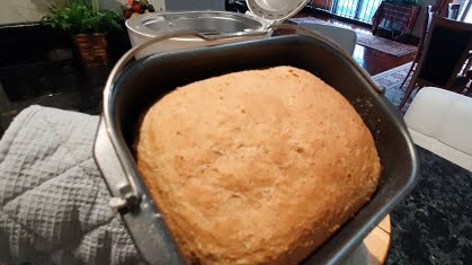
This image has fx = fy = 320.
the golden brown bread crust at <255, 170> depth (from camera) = 7 in
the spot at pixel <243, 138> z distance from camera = 8 in
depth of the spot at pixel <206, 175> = 7 in
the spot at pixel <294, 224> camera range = 7 in
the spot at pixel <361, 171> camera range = 8 in
